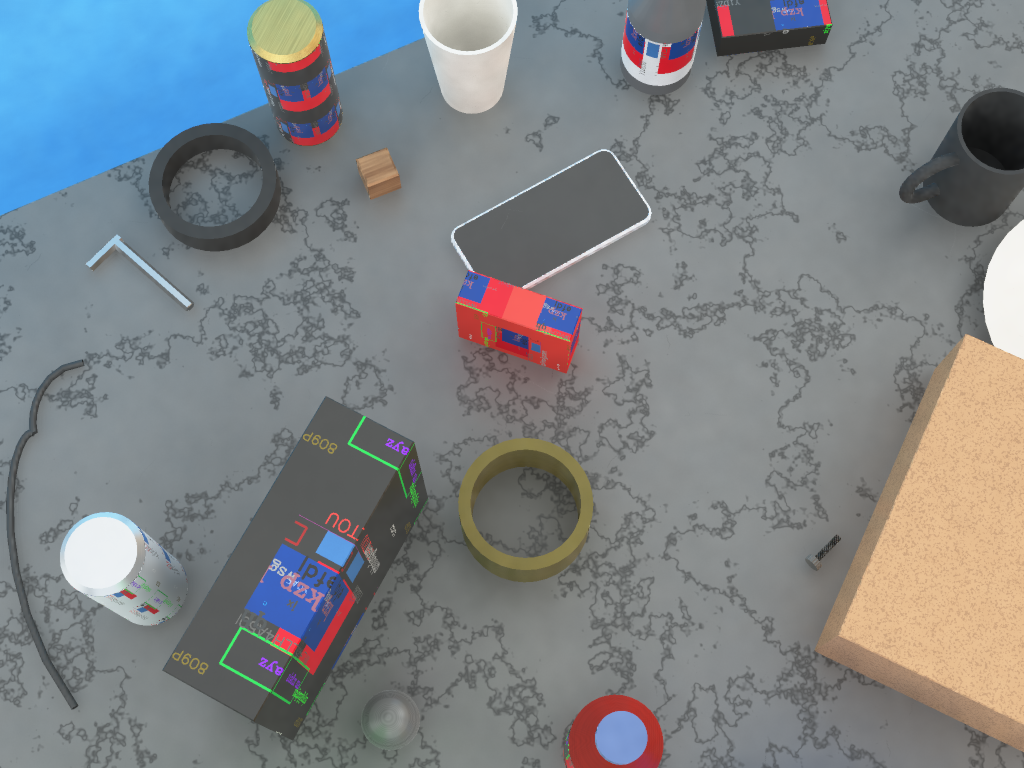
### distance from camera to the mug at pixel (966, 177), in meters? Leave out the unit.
1.057

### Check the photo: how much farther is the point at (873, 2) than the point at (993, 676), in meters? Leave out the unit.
0.240

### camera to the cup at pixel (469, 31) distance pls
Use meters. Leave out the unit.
1.127

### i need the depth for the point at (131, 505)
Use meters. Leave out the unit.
1.055

